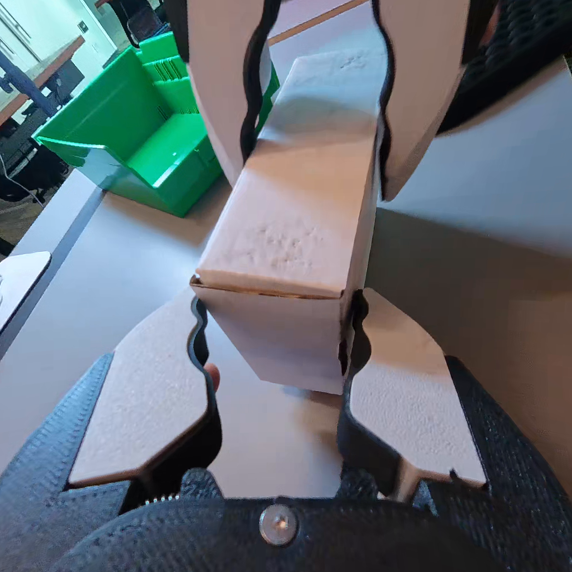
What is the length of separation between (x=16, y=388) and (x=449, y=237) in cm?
43.0

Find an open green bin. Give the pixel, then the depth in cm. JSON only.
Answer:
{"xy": [151, 141], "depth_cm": 54.5}

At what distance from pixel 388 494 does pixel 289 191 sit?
9.9cm

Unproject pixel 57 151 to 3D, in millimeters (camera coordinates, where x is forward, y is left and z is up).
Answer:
(441, 315, 182)

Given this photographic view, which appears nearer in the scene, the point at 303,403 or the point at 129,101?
the point at 303,403

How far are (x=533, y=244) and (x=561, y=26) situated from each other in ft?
0.650

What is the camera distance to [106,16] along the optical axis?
5.267 metres

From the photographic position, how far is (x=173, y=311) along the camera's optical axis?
0.106 m

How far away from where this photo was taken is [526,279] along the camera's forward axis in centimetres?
18.0

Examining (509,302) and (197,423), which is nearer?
(197,423)

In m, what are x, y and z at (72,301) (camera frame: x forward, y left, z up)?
(0.368, 0.256, -0.020)

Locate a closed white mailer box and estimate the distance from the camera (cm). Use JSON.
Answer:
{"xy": [291, 221], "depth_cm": 11.0}

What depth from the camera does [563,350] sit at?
15.3 cm

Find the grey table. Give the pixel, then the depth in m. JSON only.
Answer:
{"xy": [111, 301], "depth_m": 0.334}

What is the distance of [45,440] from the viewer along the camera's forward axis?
0.063 meters

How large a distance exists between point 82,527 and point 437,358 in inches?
3.52

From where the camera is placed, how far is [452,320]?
18.2 centimetres

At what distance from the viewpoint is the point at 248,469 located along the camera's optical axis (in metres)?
0.177

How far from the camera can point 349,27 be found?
1.545ft

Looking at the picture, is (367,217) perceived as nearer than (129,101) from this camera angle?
Yes
